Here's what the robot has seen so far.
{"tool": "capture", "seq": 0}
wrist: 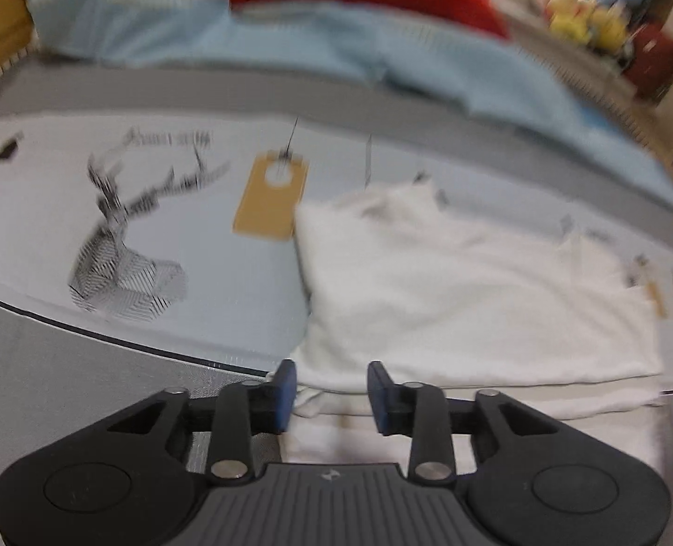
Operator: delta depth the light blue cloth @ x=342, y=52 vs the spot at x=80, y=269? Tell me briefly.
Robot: Around 252 millimeters, I think.
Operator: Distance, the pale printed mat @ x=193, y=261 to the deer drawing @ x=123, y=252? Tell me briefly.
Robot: My estimate is 75 millimeters.
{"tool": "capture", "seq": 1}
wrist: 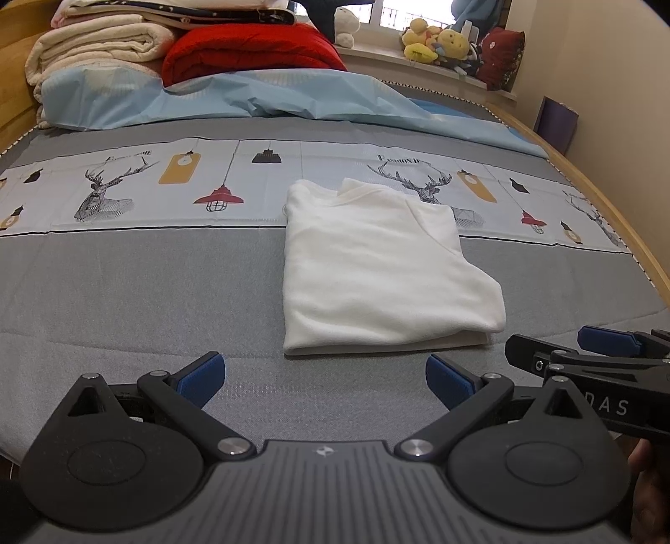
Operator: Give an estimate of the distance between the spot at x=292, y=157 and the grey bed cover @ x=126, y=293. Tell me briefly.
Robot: Close to 410 millimeters.
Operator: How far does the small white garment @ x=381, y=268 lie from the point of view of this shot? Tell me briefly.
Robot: Somewhere near 344 millimeters.
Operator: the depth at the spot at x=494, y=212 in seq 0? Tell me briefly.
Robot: The depth is 405 millimeters.
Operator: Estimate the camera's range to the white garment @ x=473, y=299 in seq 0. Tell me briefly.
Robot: Somewhere near 327 millimeters.
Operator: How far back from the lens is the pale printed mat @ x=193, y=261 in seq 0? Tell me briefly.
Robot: About 295 millimeters.
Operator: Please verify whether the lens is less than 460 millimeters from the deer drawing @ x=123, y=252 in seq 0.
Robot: Yep
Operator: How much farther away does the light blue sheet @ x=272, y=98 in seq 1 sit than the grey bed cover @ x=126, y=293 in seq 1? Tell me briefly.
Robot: Approximately 404 millimeters.
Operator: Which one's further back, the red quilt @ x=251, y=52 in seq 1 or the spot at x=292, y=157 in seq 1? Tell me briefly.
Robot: The more distant is the red quilt @ x=251, y=52 in seq 1.
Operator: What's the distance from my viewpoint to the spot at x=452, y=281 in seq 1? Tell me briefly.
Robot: The spot at x=452, y=281 in seq 1 sits about 337 millimeters away.
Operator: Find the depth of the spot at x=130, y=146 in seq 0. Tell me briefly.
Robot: Depth: 362 millimeters.
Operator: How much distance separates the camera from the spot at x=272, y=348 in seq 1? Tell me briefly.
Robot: 303 millimeters.
